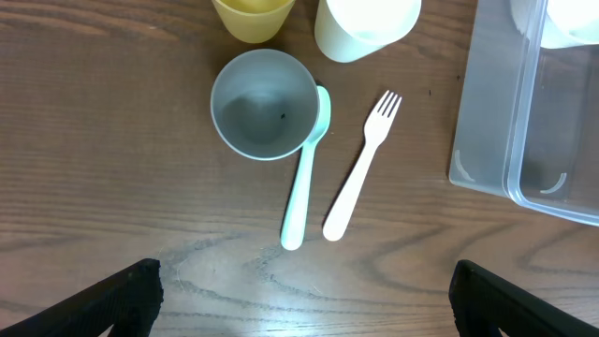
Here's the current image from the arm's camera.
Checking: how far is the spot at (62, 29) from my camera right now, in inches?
10.4
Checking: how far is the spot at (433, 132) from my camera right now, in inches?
12.8
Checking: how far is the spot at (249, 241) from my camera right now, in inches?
11.7
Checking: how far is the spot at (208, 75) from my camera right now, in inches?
11.2
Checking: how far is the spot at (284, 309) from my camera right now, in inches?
12.0
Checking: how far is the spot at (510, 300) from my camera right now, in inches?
2.6
